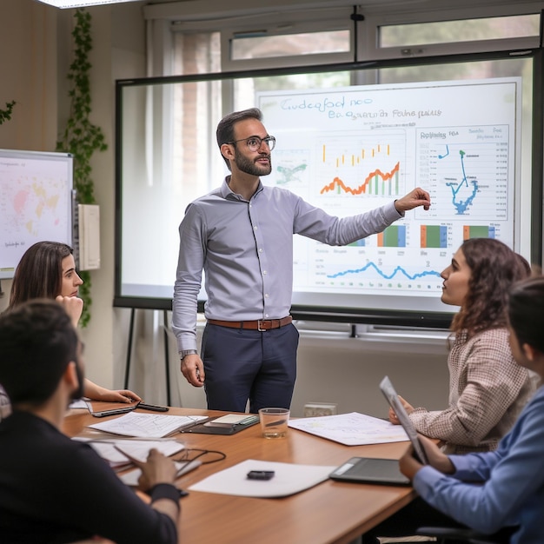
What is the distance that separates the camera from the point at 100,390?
9.22 ft

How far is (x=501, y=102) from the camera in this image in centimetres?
378

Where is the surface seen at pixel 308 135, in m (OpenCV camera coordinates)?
(0.19, -0.70, 4.15)

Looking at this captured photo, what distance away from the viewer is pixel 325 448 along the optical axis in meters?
2.20

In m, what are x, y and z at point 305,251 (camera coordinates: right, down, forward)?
(0.17, -0.10, 4.18)

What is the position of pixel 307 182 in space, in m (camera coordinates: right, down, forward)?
(0.18, -0.46, 4.17)

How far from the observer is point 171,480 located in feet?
5.33

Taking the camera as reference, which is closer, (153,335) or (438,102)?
(438,102)

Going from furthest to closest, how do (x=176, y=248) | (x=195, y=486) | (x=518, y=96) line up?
1. (x=176, y=248)
2. (x=518, y=96)
3. (x=195, y=486)

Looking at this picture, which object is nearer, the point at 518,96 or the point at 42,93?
the point at 518,96

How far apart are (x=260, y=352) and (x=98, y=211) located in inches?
68.0

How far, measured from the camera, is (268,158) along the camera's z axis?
3334 mm

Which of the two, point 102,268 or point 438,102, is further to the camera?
point 102,268

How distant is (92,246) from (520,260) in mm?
2722

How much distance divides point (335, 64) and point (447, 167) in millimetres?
752

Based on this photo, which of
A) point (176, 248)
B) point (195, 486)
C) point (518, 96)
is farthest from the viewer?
point (176, 248)

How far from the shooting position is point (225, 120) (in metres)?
3.39

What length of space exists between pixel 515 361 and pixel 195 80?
2836 mm

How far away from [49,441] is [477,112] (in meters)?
2.95

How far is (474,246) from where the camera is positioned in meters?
2.37

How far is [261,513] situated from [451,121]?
2.64 meters

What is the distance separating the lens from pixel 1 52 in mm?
4277

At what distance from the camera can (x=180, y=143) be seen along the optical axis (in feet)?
14.8
